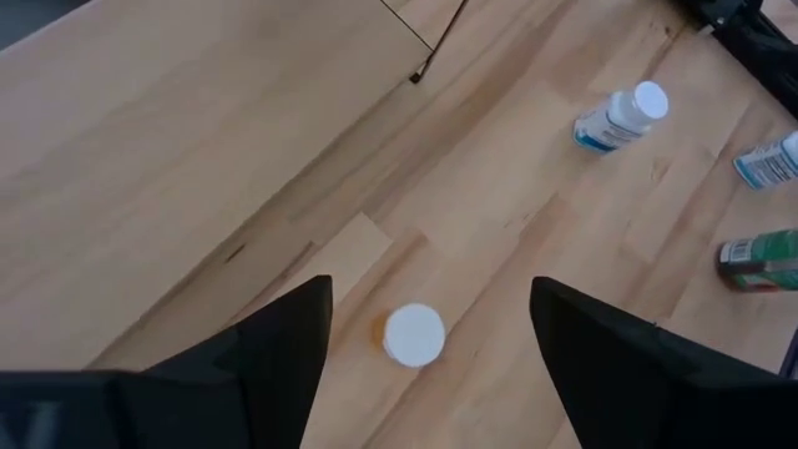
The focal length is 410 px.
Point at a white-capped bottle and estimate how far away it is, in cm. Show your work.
Location: (616, 124)
Endpoints: (608, 99), (635, 138)
Size in pixels = sqrt((635 - 608)^2 + (138 - 99)^2) = 47 px
True size ≈ 4.8 cm
Depth = focal length * true size / size in pixels = 410 * 4.8 / 47 = 41.9 cm
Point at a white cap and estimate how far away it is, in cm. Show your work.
Location: (414, 338)
Endpoints: (407, 366), (422, 304)
Size in pixels = sqrt((422 - 407)^2 + (366 - 304)^2) = 64 px
True size ≈ 4.5 cm
Depth = focal length * true size / size in pixels = 410 * 4.5 / 64 = 28.8 cm
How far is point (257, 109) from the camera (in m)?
0.32
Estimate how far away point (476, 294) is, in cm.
38.3
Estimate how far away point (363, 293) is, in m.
0.35
